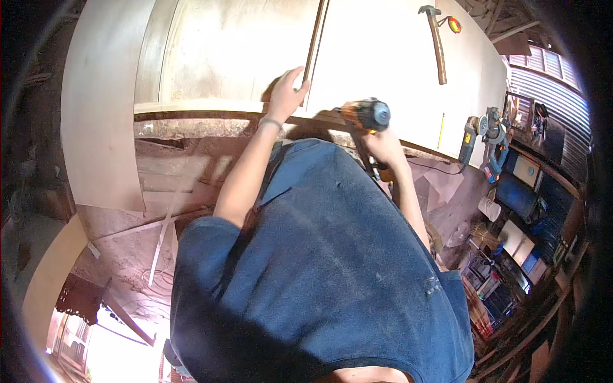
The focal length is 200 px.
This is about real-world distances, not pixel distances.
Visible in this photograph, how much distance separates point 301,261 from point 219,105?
46.8cm

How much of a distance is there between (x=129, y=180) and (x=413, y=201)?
759 millimetres

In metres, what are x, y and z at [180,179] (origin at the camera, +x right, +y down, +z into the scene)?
(-0.863, -0.125, 1.226)

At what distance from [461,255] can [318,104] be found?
4.240 metres

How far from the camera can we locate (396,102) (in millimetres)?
531

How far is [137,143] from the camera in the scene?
105.8 centimetres

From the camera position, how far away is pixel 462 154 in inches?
26.84

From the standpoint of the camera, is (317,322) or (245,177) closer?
(317,322)

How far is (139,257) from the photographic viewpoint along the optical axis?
1477 mm

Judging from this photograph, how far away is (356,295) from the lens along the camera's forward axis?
0.178m

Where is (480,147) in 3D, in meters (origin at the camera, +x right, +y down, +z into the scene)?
(1.040, -0.283, 0.736)

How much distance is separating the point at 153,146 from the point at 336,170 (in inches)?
54.01

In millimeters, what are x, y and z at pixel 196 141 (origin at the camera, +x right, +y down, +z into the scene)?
(-702, -374, 1161)

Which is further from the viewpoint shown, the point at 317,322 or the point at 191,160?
the point at 191,160

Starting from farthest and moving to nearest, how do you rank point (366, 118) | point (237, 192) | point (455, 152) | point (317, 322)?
1. point (455, 152)
2. point (237, 192)
3. point (366, 118)
4. point (317, 322)

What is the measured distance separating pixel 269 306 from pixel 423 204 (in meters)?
2.196

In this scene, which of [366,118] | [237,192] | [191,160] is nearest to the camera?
[366,118]

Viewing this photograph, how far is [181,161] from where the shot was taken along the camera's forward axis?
1183 millimetres

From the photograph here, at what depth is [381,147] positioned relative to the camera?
349 millimetres

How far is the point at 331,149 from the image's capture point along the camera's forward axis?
14.99 inches

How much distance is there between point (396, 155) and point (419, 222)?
14.7 cm

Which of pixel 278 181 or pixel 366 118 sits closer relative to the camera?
pixel 366 118

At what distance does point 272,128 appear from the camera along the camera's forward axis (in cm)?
41.0
